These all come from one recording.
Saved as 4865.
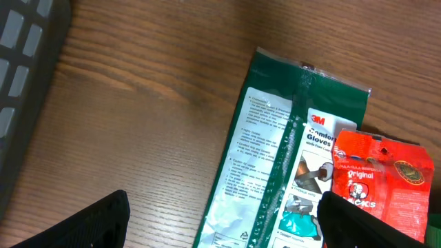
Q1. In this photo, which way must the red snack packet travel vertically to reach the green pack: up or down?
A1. up

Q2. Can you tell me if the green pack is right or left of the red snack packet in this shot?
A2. left

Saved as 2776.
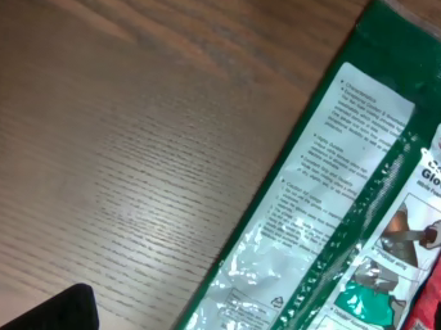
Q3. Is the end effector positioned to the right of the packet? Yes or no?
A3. no

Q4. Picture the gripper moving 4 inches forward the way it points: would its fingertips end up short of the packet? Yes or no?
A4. yes

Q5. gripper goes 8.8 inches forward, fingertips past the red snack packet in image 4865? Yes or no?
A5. yes

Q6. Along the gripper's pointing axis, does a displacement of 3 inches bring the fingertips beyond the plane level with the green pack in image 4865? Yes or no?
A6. no

